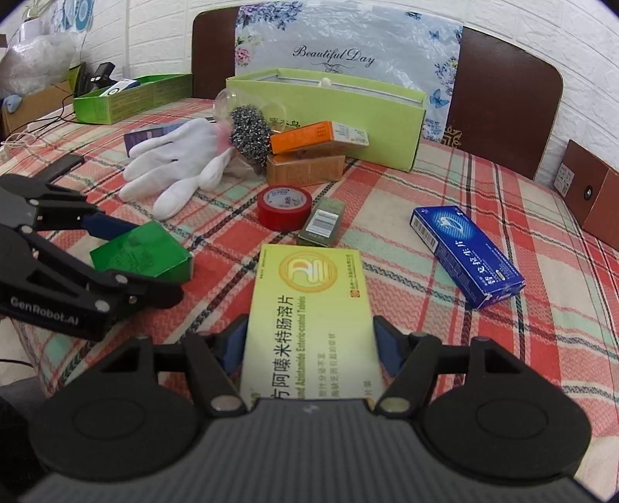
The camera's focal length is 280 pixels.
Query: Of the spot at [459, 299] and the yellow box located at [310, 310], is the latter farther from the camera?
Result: no
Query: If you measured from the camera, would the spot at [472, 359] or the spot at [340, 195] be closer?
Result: Going with the spot at [472, 359].
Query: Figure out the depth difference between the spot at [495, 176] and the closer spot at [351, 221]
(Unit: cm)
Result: Estimated 11.9 centimeters.
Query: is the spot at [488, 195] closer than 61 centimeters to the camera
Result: yes
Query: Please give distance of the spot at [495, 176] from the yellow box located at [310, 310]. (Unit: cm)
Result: It's about 39.4 centimeters.
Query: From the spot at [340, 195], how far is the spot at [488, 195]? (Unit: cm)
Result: Somewhere around 21.0 centimeters.
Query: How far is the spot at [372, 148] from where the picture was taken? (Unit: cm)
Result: That's 33.4 centimeters.
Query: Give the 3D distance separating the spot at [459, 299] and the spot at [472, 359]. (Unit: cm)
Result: 13.0 centimeters
